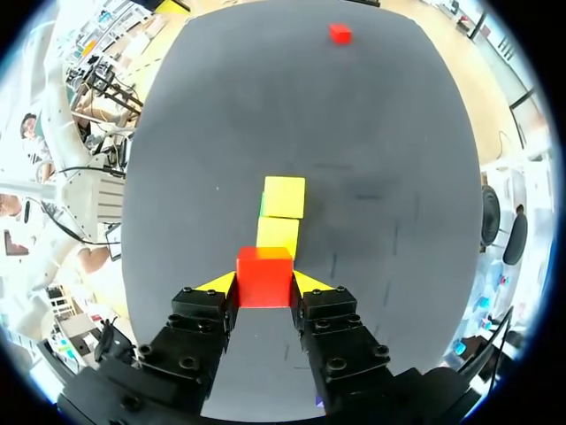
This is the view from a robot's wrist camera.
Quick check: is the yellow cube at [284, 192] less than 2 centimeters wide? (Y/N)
N
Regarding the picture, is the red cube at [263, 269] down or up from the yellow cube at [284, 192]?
down
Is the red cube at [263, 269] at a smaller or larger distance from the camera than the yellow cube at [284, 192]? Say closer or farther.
closer
